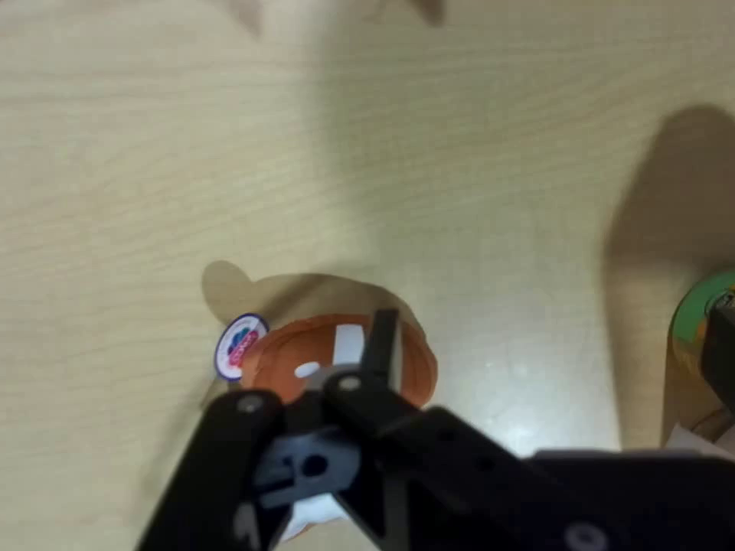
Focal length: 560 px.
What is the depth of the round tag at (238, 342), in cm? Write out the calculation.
True span: about 3.7 cm
Opposite edges: (220, 376), (256, 313)
Span in pixels = sqrt((256 - 220)^2 + (376 - 313)^2) = 73 px
Depth = focal length * true span / span in pixels = 560 * 3.7 / 73 = 28.4 cm
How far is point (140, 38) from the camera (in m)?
0.302
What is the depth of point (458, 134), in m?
0.334
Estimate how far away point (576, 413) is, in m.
0.379
